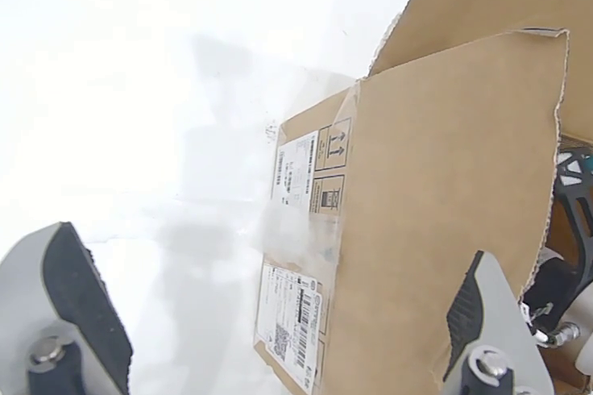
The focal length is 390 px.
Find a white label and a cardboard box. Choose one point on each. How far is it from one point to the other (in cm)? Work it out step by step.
White label: pixel (295, 160), depth ≈ 33.9 cm
Cardboard box: pixel (474, 118), depth ≈ 16.7 cm
Gap in the image plane ≈ 7.3 cm
Depth gap = 33.9 − 16.7 = 17.2 cm
Total distance = √(gap in the image plane² + depth gap²) = √(7.3² + 17.2²) = 18.7 cm
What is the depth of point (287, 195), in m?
0.349
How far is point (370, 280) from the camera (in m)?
0.223
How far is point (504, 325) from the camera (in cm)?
9.6
